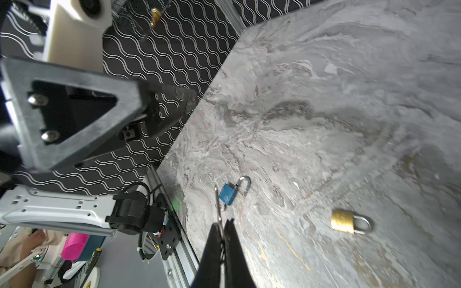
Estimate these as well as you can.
If the brass padlock at x=343, y=217 is towed to the right on screen, is it being pulled toward the blue padlock at x=228, y=193?
Options: no | yes
=> no
In the camera's image, would moving the brass padlock at x=343, y=217 straight to the left head it toward the blue padlock at x=228, y=193?
Options: no | yes
=> yes
